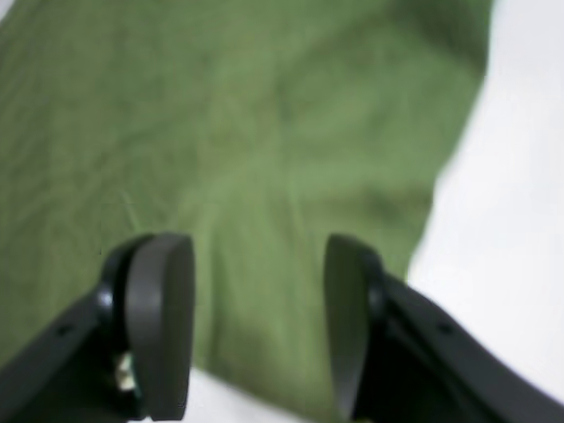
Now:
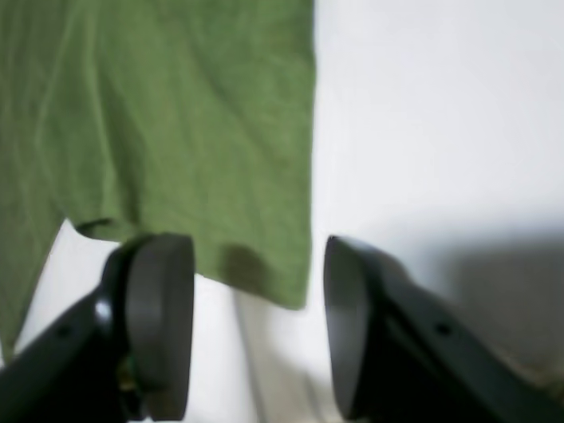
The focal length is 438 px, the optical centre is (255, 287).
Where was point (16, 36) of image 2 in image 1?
[113, 168]
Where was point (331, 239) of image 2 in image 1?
hidden
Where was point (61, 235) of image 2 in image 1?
hidden
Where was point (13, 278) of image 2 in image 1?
out of view
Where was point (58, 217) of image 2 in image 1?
hidden
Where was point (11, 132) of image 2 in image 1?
[65, 230]
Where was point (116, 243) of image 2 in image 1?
hidden
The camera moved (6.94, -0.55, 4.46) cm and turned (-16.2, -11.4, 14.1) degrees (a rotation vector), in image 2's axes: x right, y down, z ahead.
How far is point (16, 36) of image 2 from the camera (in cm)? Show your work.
In image 1: (113, 168)
Lens distortion: small
Without the rotation = (113, 168) rotated by (16.2, 11.4, -14.1) degrees = (152, 64)
Parallax in x = 152 - 16 = 136 px
Pixels from centre = 152 - 255 = -103 px
Depth = (focal length · move right - pixels from centre · move ahead) / parallax = (438 · 6.94 - (-103) · 4.46) / 136 = (3039.72 - (-459.38)) / 136 = 3499.1 / 136 = 25.7 cm
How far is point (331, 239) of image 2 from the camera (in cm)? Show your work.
In image 1: hidden, so can't triangulate
Depth ≈ 11.0 cm
